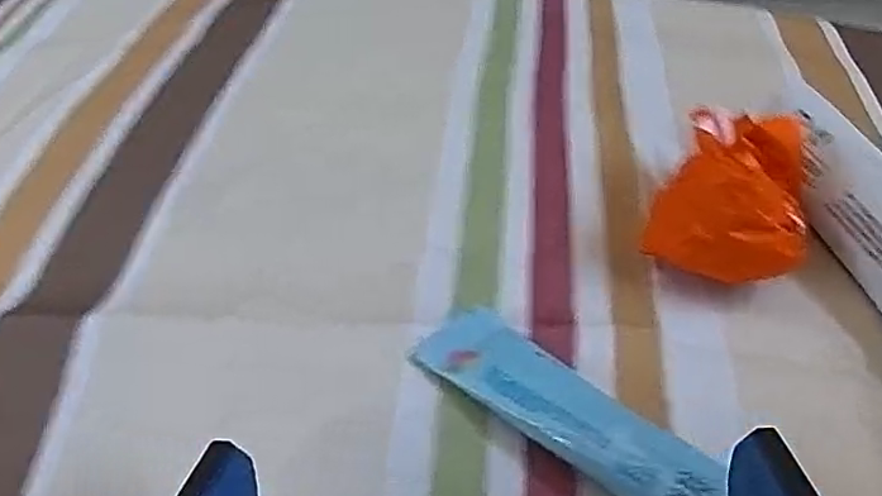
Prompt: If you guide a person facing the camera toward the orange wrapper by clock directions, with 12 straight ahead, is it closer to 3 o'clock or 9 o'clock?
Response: 9 o'clock

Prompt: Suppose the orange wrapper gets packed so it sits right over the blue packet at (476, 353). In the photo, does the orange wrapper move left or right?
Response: left

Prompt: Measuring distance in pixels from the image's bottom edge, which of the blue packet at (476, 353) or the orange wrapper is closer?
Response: the blue packet

